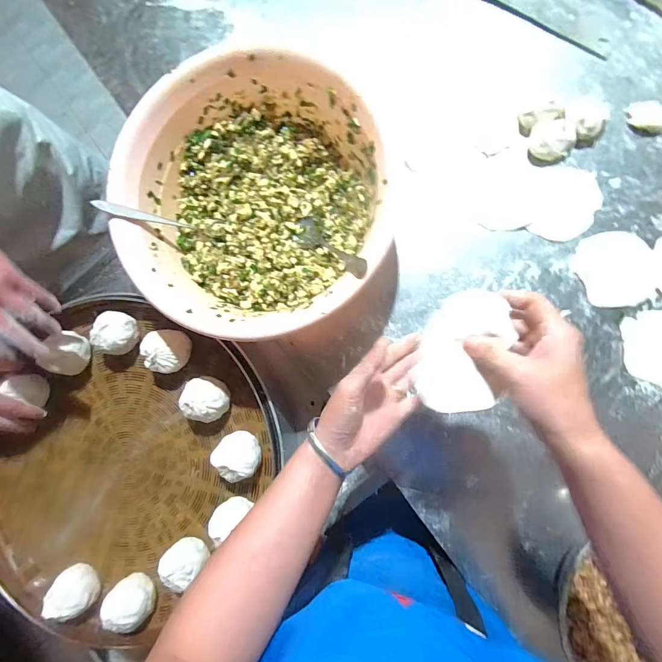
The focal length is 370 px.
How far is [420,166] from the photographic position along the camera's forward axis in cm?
51.5

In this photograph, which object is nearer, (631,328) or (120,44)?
(631,328)

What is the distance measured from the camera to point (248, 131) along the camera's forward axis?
20.07 inches

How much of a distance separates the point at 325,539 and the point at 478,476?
9.91 inches

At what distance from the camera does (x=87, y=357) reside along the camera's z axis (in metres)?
0.576

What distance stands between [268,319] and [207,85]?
30.6 centimetres

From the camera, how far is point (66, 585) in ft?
1.761

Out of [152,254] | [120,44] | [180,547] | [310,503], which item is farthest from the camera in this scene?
[120,44]

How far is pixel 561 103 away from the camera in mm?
495

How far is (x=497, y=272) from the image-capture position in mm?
512

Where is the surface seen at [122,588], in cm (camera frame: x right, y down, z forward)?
(-29.5, 36.6, 52.8)

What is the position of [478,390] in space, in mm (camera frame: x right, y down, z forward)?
(128, 52, 325)

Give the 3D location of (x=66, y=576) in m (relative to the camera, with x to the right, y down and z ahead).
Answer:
(-0.386, 0.357, 0.542)

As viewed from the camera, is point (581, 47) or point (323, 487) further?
point (581, 47)

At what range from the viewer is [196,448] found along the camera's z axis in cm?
57.1

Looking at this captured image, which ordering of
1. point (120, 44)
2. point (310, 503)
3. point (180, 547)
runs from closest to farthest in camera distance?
point (310, 503) → point (180, 547) → point (120, 44)

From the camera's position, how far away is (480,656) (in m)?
0.249

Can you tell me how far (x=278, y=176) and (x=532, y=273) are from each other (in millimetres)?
376

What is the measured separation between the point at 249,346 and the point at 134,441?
228mm

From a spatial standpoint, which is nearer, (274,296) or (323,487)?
(323,487)

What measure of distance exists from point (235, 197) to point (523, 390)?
0.441 m

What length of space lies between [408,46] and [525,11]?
167 millimetres

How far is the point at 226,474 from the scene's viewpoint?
1.638 ft
